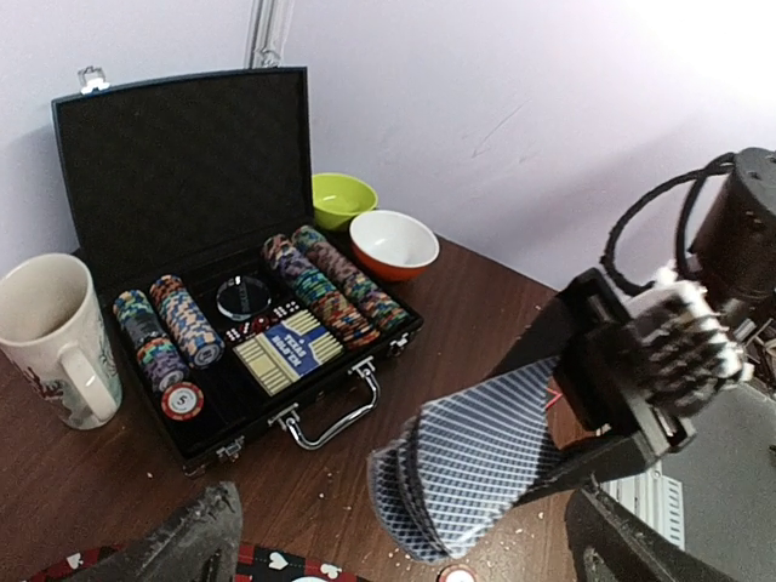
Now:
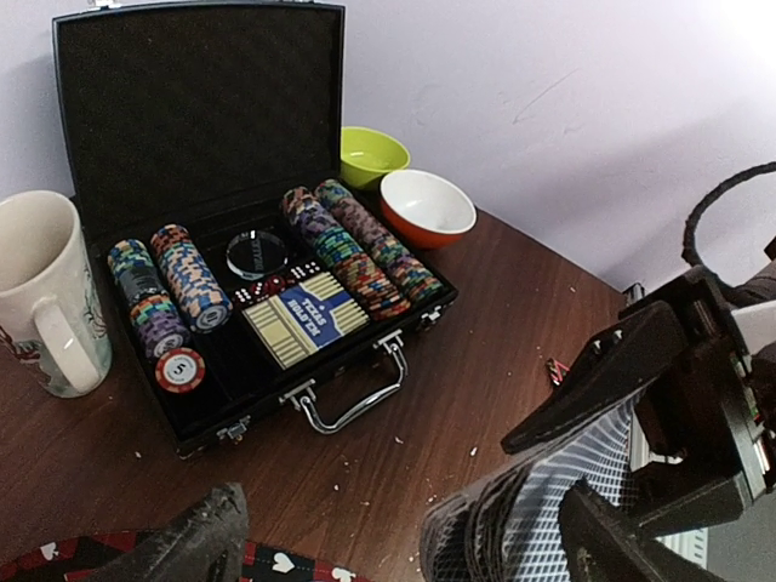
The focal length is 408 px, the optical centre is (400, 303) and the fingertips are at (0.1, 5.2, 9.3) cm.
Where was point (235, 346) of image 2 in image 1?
[228, 378]
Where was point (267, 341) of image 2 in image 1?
[255, 373]
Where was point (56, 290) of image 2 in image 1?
[77, 337]
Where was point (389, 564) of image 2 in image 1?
[371, 560]
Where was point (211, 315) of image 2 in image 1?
[206, 353]
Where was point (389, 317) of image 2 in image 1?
[361, 345]
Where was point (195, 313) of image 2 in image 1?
[193, 352]
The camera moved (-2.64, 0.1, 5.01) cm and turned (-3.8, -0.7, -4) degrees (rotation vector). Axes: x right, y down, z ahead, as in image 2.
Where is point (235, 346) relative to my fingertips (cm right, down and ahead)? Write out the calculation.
Match in image 1: (228, 378)
Lens distortion: small
Without the rotation = (228, 378) rotated by (3.8, 0.7, 4) degrees = (232, 338)
Disparity in y = 338 - 346 = -8 px, too small to triangulate
Depth ≈ 31.4 cm
Right of the camera ≈ -13.4 cm
Down from the camera ≈ 3.5 cm
From the fingertips = (right, down, depth) - fingertips = (-13.4, 3.5, 31.4) - (0.1, 5.2, 9.3) = (-13.5, -1.7, 22.1) cm
Between the fingers? no
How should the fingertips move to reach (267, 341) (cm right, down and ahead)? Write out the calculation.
Match in image 1: (255, 373)
Lens distortion: small
Without the rotation = (255, 373) rotated by (3.8, 0.7, 4) degrees = (258, 335)
Disparity in x = 258 - 267 = -9 px, too small to triangulate
Depth ≈ 31.4 cm
Right of the camera ≈ -10.6 cm
Down from the camera ≈ 3.1 cm
From the fingertips = (right, down, depth) - fingertips = (-10.6, 3.1, 31.4) - (0.1, 5.2, 9.3) = (-10.7, -2.1, 22.1) cm
Between the fingers? no
